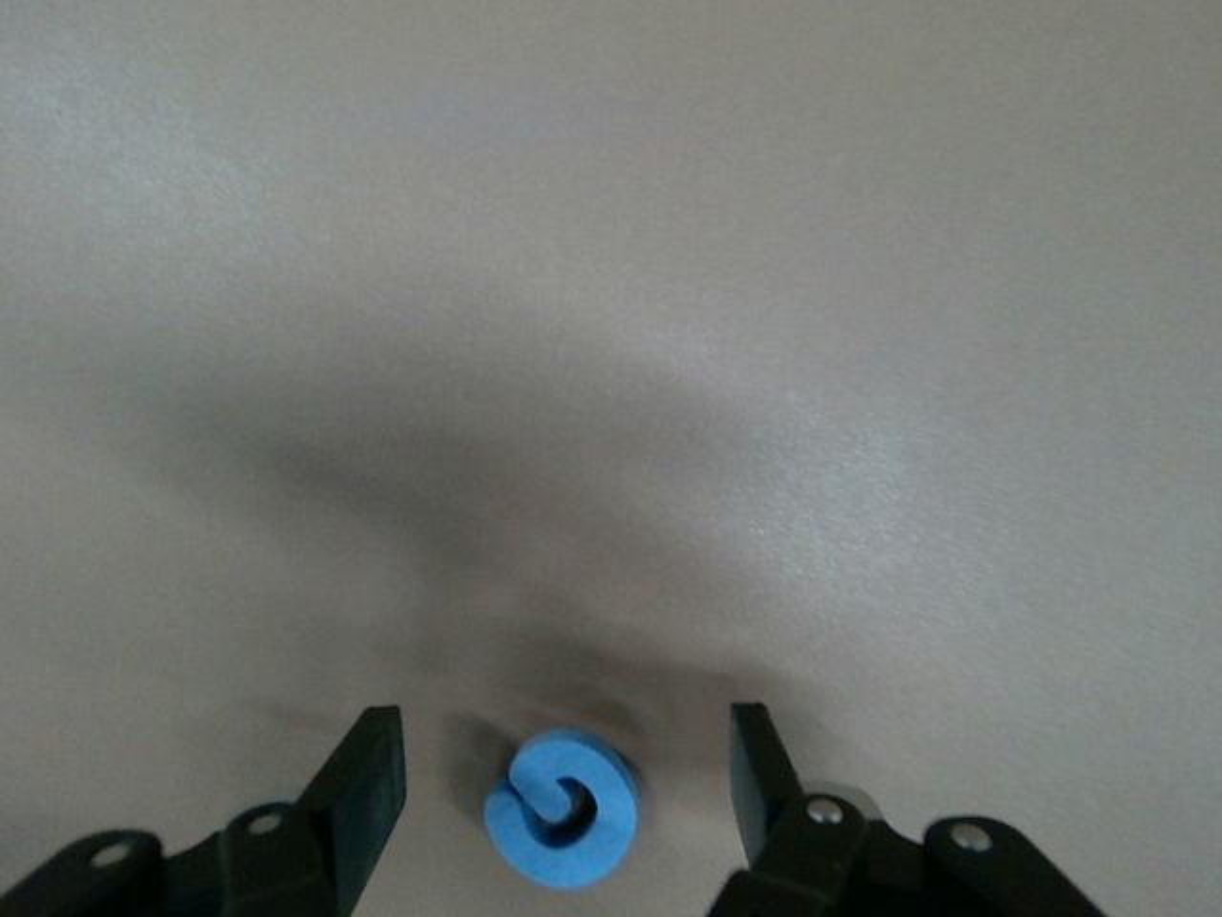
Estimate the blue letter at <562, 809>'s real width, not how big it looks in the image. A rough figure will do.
30 millimetres
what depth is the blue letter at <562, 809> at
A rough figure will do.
157 millimetres
